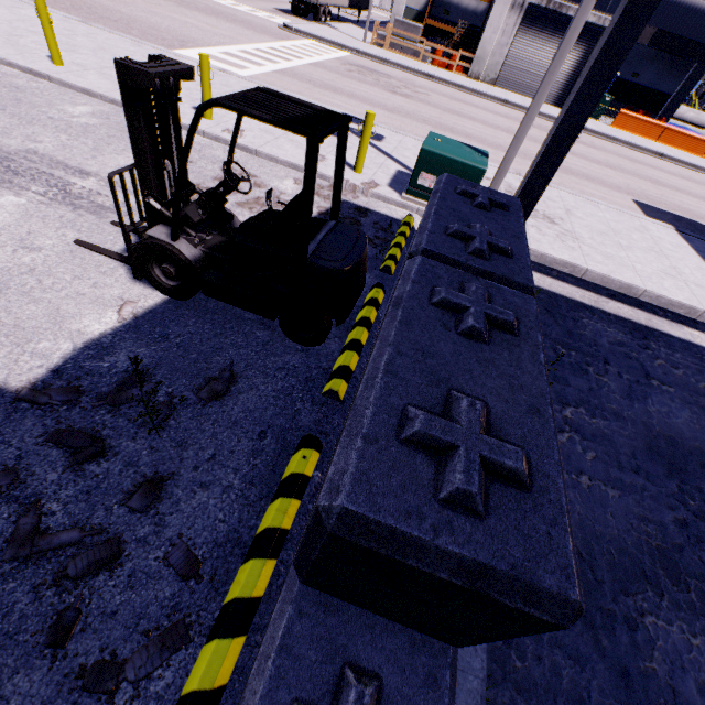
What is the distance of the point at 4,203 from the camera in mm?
4797

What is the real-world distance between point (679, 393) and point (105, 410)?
851 centimetres

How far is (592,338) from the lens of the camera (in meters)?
6.68

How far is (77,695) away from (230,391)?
2.25m

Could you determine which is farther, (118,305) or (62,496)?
(118,305)

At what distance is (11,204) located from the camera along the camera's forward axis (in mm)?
4812

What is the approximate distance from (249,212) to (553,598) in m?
6.38

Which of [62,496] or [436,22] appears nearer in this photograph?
[62,496]

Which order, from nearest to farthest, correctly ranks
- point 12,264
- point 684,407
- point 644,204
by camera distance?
point 12,264
point 684,407
point 644,204

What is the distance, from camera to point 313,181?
298cm

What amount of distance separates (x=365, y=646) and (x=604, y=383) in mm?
5994

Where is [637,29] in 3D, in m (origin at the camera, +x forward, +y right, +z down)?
(3.21, 2.59, -2.94)

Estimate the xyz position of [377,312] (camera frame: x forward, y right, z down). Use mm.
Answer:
(4961, 349, -566)

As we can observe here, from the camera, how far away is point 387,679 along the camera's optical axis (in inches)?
66.8

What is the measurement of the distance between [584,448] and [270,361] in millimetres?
4517

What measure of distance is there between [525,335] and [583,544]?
3.48 m

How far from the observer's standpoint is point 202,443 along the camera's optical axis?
3.17 metres

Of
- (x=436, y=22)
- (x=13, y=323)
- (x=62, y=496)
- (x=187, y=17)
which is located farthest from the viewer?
(x=436, y=22)

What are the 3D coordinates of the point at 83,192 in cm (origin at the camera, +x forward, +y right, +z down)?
(538, -411, -245)

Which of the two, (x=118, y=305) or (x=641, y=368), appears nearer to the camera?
(x=118, y=305)

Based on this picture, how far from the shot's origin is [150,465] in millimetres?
2947

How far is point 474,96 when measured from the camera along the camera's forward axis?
2175cm

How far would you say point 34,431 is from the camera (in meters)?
2.92
